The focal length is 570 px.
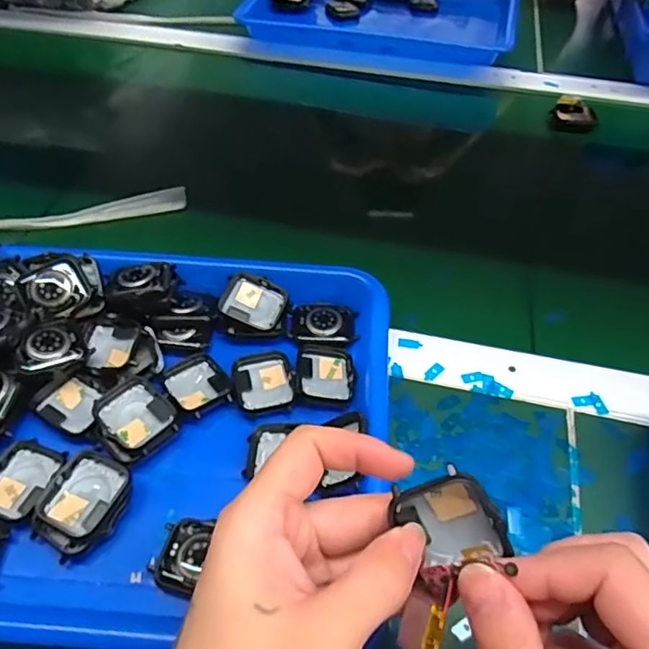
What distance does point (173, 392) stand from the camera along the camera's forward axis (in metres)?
0.363

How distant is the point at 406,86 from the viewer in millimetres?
716

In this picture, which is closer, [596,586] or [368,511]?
[596,586]

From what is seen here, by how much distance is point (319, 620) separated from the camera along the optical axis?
0.187 m

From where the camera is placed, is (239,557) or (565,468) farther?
(565,468)

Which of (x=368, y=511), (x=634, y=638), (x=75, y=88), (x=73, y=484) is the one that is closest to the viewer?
(x=634, y=638)

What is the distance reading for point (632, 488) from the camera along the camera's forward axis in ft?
1.114

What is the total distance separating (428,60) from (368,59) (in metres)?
0.071

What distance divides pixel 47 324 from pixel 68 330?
0.013m

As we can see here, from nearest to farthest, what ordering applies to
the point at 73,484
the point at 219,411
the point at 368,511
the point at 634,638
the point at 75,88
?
the point at 634,638 → the point at 368,511 → the point at 73,484 → the point at 219,411 → the point at 75,88

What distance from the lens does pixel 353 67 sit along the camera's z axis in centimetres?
69.4

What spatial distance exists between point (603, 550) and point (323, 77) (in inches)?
26.42

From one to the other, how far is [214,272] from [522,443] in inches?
9.35

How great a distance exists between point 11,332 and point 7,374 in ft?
0.083

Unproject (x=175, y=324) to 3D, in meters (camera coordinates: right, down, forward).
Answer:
(-0.102, 0.000, 0.391)

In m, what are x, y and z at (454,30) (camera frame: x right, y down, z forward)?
(0.165, -0.374, 0.730)

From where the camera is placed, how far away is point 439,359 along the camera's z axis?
1.294 ft

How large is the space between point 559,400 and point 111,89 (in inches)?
28.85

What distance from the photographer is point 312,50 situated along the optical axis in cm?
68.4

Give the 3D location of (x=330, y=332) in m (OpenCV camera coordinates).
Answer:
(0.004, 0.005, 0.393)

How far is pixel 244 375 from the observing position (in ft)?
1.226

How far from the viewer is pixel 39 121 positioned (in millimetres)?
864

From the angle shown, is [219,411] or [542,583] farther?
[219,411]
